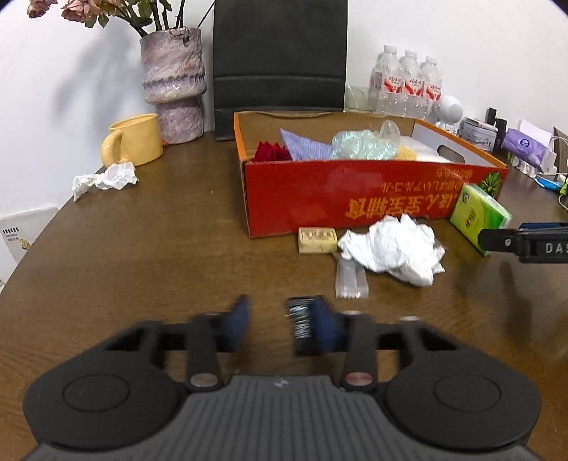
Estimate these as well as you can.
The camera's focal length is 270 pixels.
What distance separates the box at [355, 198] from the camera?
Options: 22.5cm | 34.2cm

22.5cm

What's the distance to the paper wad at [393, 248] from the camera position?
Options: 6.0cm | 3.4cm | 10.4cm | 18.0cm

18.0cm

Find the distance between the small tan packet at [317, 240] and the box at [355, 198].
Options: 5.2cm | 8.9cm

5.2cm

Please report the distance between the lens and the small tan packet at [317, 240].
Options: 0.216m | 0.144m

0.216m

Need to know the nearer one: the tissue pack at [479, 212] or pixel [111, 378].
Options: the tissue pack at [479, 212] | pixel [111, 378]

pixel [111, 378]

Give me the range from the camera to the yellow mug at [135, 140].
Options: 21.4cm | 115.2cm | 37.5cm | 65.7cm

37.5cm

